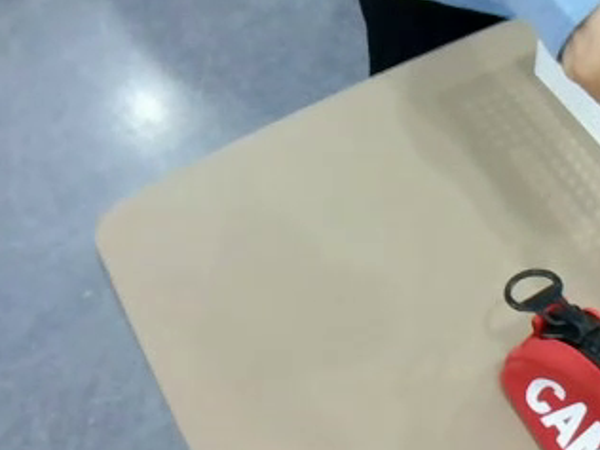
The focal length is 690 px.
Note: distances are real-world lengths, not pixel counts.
Query: Please determine how far apart the spot at pixel (122, 416) and the spot at pixel (500, 382) are. Tell me briefly.
Result: Estimated: 1.11m.
Query: Compare the depth of the spot at pixel (460, 154) and the spot at pixel (69, 54). Which is farther? Tell me briefly.
Result: The spot at pixel (69, 54) lies farther out.
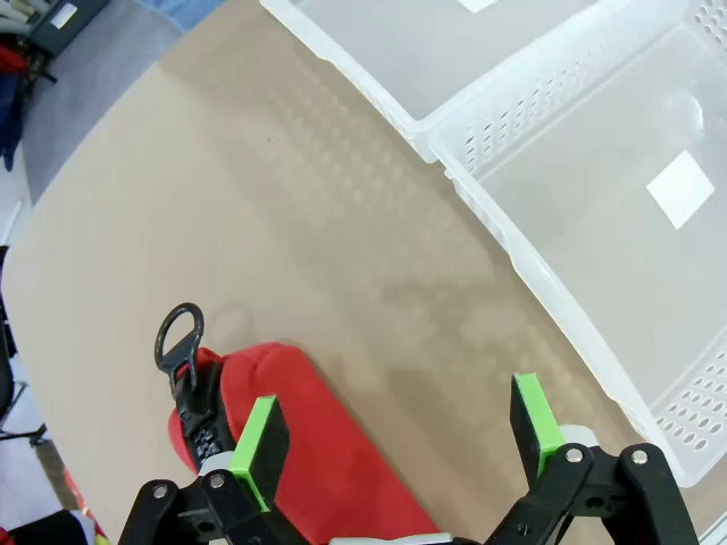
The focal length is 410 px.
Query: Please determine how far apart the pouch at pixel (342, 466) and the spot at pixel (414, 161) are. Tell me briefly.
Result: Estimated: 0.19m.
Query: Compare the depth of the spot at pixel (485, 403) and the spot at pixel (21, 299). Which is farther? Tell me briefly.
Result: The spot at pixel (21, 299) lies farther out.
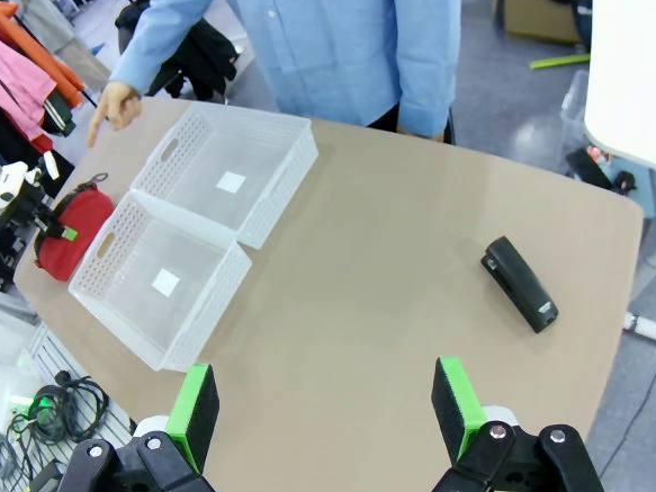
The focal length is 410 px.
Query: Please determine how far apart the spot at pixel (149, 46) and the spot at pixel (33, 5) are. Tell me briefly.
Result: Estimated: 2.34m.
Query: Compare the depth of the brown table at pixel (375, 314) and the spot at pixel (97, 23). Which is farther? Tell me briefly.
Result: The spot at pixel (97, 23) lies farther out.
